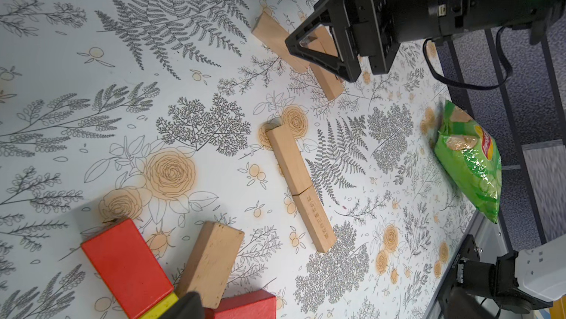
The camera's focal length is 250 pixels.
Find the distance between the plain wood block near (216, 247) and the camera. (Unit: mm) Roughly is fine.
210 millimetres

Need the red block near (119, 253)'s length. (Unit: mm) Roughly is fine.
59 millimetres

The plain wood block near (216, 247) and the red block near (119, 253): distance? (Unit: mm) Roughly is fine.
64 millimetres

